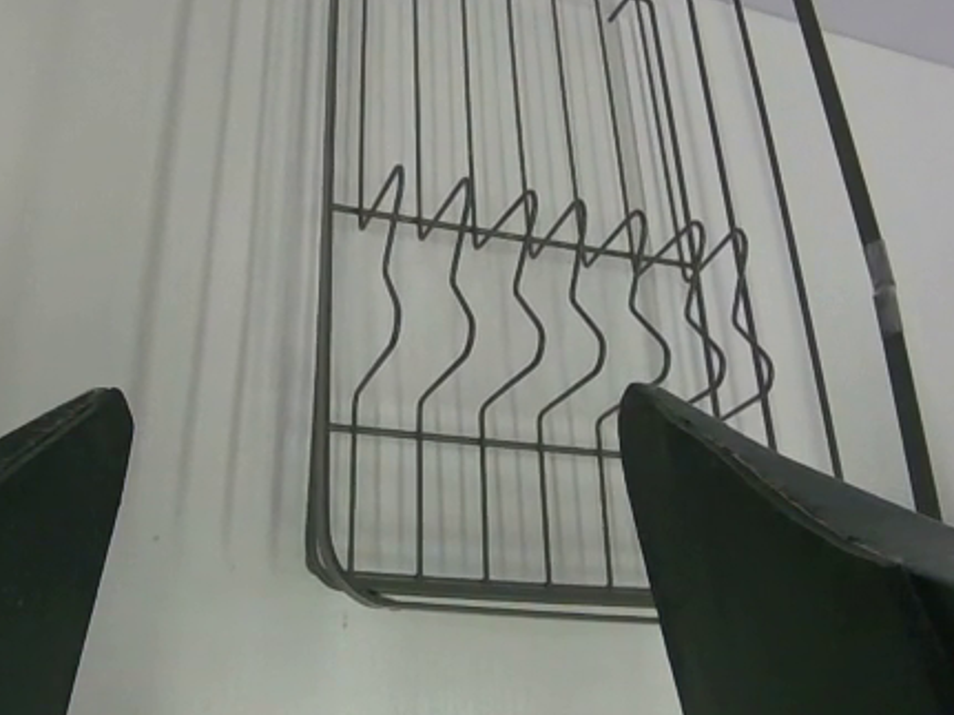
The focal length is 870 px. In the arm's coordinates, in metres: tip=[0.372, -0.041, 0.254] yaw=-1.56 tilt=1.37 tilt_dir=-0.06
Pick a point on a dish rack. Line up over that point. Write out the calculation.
Dish rack: pixel (583, 98)
Spot straight below the gripper: (199, 604)
Error right in the image ≈ 0.200 m
Error up in the image ≈ 0.299 m
Image right, in the arm's axes = (cos(yaw), sin(yaw)) = (cos(-1.56), sin(-1.56)) = (0.011, -1.000)
Image up, in the arm's axes = (-sin(yaw), cos(yaw)) = (1.000, 0.011)
Move = error right × image right + error up × image up = 0.200 × (0.011, -1.000) + 0.299 × (1.000, 0.011) = (0.301, -0.197) m
Goal = tip + move = (0.372, -0.041) + (0.301, -0.197) = (0.673, -0.238) m
Distance to move = √(0.301² + (-0.197)²) = 0.360 m
Lined up to begin with (within 0.02 m)? 0.360 ≥ 0.02, so no
